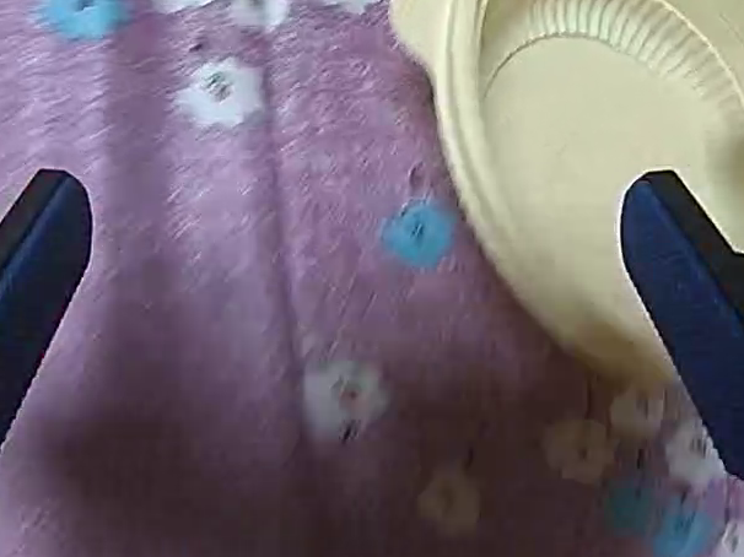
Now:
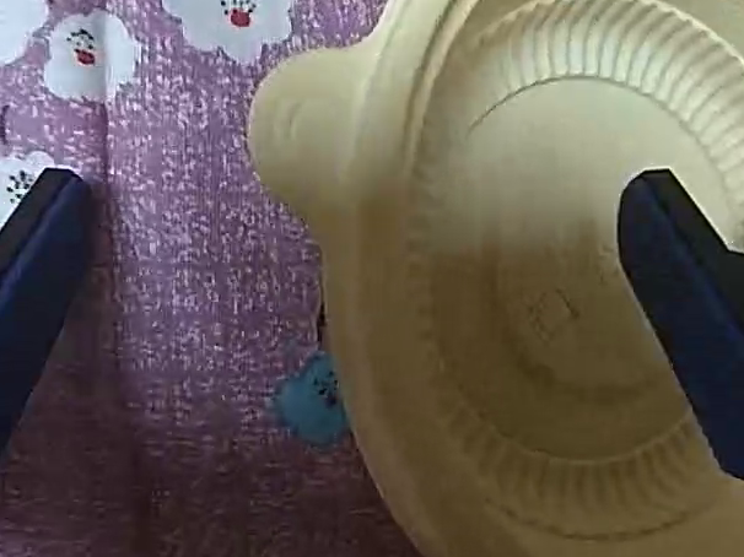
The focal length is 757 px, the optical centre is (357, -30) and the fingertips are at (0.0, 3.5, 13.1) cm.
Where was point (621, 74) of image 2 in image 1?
[604, 34]
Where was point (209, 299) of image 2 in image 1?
[340, 161]
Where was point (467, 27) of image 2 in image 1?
out of view
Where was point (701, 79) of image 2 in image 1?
[663, 39]
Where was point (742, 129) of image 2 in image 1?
[696, 75]
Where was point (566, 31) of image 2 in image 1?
[564, 1]
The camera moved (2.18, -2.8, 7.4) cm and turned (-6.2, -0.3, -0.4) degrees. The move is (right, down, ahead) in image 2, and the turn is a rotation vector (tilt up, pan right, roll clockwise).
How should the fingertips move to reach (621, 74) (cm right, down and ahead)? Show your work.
Same point in image 1: (604, 34)
Lens distortion: small
Without the rotation = (604, 34) rotated by (6.2, 0.3, 0.4) degrees = (607, -46)
Parallax in y = -46 - 74 = -120 px
Pixels from centre = -46 - (-30) = -16 px
Depth = (focal length · move down - pixels from centre · move ahead) / parallax = (757 · (-2.8) - (-16) · 7.4) / (-120) = (-2119.6 - (-118.4)) / (-120) = -2001.2 / (-120) = 16.7 cm
Right of the camera ≈ 6.1 cm
Down from the camera ≈ 2.4 cm
Offset = (right, down, depth) - fingertips = (6.1, 2.4, 16.7) - (0.0, 3.5, 13.1) = (6.1, -1.1, 3.6) cm
Is that point where the fingertips would close? no
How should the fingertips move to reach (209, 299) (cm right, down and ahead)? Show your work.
Same point in image 1: (340, 161)
Lens distortion: too large to triangulate
Depth ≈ 11.8 cm
Right of the camera ≈ -2.5 cm
Down from the camera ≈ 5.6 cm
Offset = (right, down, depth) - fingertips = (-2.5, 5.6, 11.8) - (0.0, 3.5, 13.1) = (-2.5, 2.1, -1.3) cm
Is that point where the fingertips would close? maybe
